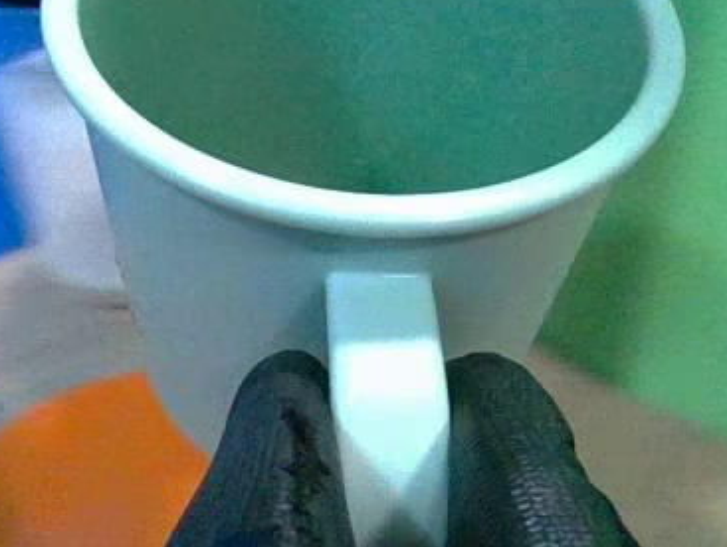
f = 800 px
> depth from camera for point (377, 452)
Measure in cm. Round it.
8 centimetres
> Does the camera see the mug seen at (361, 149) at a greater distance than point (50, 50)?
Yes
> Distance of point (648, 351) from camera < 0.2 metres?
No
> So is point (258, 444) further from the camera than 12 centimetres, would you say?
No
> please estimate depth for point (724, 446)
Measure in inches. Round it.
11 inches
